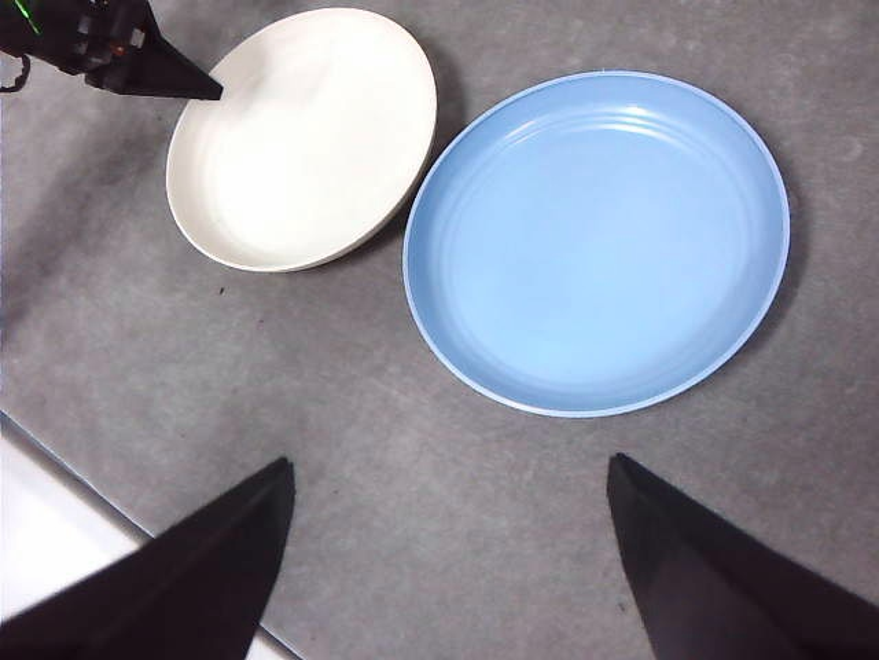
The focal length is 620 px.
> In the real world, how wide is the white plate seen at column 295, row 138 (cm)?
about 19.8 cm
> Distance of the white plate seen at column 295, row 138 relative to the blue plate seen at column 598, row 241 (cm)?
about 23.1 cm
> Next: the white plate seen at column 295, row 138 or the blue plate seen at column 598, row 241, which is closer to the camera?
the blue plate
